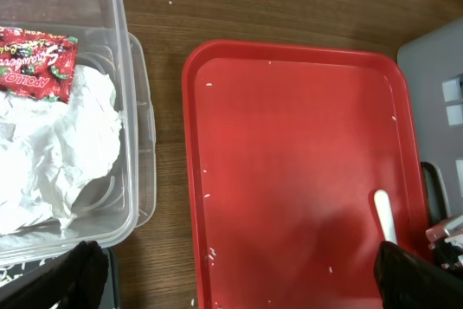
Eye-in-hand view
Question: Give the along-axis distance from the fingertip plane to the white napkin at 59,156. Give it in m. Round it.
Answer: Approximately 0.12 m.

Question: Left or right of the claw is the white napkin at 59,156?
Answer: Going by the photo, left.

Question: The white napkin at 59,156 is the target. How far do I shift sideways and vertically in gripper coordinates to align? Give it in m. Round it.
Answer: You'd move 0.14 m to the left and 0.02 m down.

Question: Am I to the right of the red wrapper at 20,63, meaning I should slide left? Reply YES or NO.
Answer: YES

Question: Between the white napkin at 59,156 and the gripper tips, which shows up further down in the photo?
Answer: In the photo, the gripper tips appear further down.

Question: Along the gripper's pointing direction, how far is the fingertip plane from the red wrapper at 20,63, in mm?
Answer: Approx. 162 mm.

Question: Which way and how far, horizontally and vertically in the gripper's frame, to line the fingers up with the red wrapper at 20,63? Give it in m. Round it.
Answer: The alignment correction needed for the red wrapper at 20,63 in the gripper's own frame is 0.18 m to the left and 0.04 m up.

